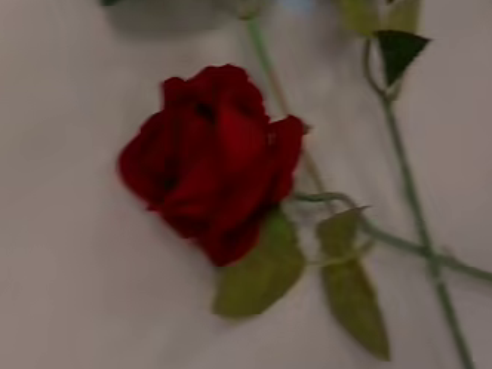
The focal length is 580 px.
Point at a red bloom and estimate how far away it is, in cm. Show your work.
Position in the image: (212, 159)
Edges: (162, 110), (274, 207)
Span in pixels = sqrt((274 - 162)^2 + (207 - 110)^2) = 148 px
Real span ≈ 7.1 cm
Distance from the camera = focal length * real span / span in pixels = 580 * 7.1 / 148 = 27.8 cm
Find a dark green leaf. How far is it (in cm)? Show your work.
Position in the image: (276, 261)
Edges: (223, 316), (296, 234)
Span in pixels = sqrt((296 - 223)^2 + (316 - 234)^2) = 110 px
Real span ≈ 6.0 cm
Distance from the camera = focal length * real span / span in pixels = 580 * 6.0 / 110 = 31.6 cm
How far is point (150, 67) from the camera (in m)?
0.339
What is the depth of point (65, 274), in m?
0.288
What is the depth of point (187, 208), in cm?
26.3
